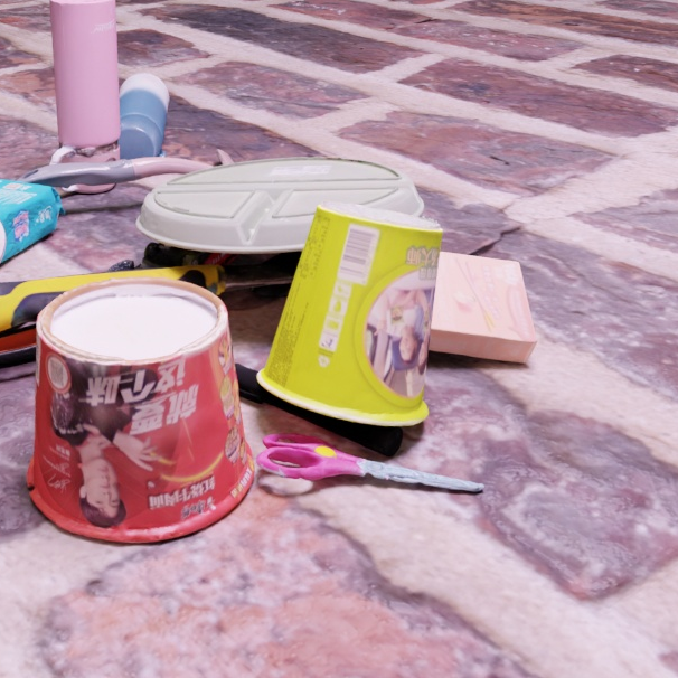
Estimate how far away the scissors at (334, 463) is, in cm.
61.0
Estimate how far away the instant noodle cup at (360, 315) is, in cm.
65.3
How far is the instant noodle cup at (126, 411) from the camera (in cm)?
59.9
